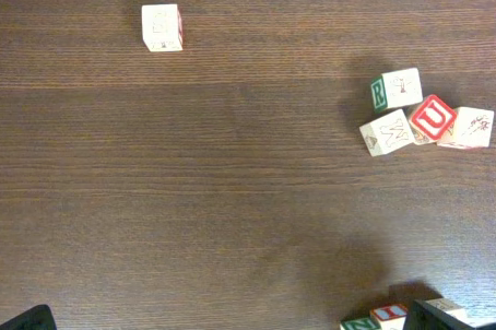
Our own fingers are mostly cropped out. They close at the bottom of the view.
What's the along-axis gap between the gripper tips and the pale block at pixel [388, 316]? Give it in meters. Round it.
0.17

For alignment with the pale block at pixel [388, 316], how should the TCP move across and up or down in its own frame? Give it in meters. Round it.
right: 0.14; down: 0.17

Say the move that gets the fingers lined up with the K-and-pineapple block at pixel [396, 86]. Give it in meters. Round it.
right: 0.14; up: 0.02

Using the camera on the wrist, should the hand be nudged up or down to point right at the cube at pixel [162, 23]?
up

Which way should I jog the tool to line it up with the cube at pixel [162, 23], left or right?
left

